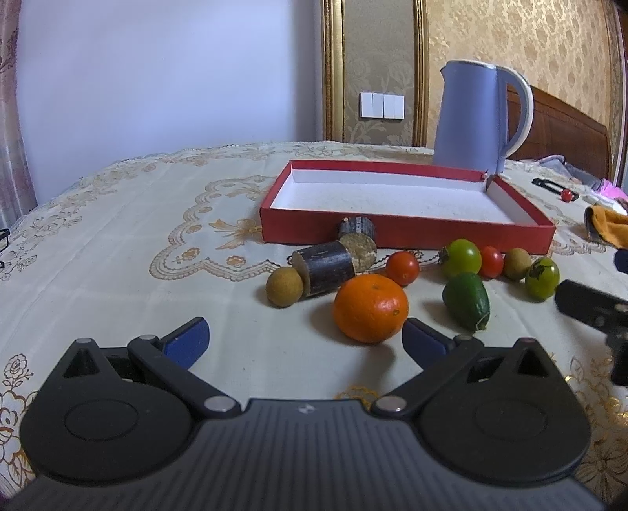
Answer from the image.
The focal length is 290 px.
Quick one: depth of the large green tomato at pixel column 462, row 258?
Roughly 202 mm from the viewpoint.
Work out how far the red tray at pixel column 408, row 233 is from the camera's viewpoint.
248 mm or so.
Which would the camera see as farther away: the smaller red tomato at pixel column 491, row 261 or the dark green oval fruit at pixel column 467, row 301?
The farther one is the smaller red tomato.
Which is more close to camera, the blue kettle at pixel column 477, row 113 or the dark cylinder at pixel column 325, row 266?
The dark cylinder is nearer.
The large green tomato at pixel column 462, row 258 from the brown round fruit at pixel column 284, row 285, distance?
Somewhere around 135 mm.
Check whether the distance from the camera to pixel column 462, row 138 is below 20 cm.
No
